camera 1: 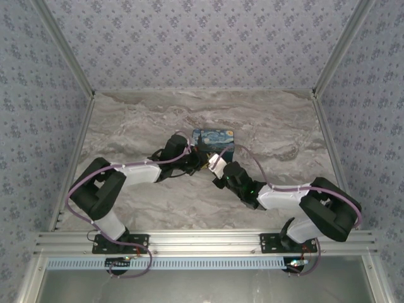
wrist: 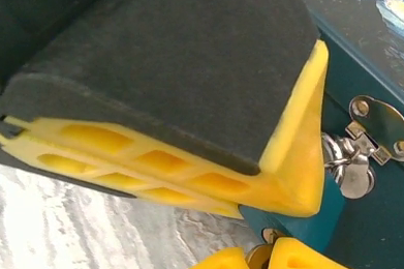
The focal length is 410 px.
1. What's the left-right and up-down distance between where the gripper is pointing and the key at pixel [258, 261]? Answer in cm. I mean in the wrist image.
0.0cm to the left, 0.9cm up
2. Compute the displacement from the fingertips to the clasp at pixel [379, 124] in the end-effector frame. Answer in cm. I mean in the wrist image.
3.4cm to the right, 2.1cm up, 3.3cm forward
